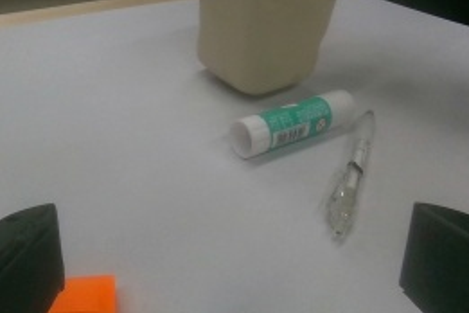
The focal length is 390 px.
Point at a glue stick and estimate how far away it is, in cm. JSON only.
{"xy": [284, 125], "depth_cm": 25.3}
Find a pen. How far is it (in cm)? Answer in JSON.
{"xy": [340, 207], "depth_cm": 22.0}
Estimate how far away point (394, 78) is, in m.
0.371
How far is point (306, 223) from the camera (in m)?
0.219
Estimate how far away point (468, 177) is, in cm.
26.5
